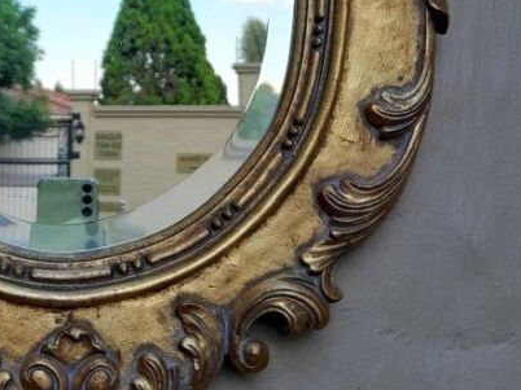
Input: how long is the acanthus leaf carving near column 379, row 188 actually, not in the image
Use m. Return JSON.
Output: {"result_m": 0.19}
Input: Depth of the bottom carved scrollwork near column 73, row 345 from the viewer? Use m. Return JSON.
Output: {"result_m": 1.21}
